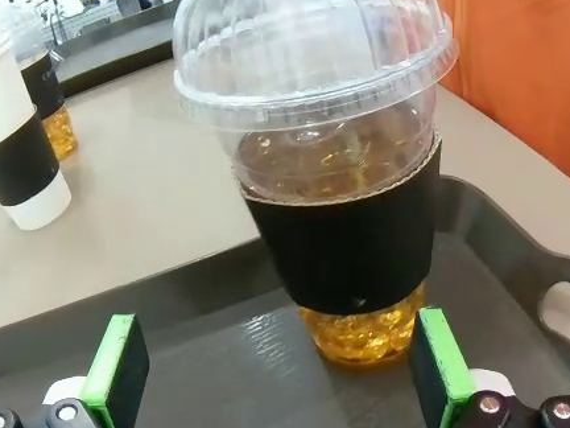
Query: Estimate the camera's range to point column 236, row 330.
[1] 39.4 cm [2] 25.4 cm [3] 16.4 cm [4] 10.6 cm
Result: 2
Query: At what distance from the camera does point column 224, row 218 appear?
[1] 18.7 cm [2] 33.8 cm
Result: 2
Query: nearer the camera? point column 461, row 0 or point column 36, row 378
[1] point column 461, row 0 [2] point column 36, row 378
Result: 2
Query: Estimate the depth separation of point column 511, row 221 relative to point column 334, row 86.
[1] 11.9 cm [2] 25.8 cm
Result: 1
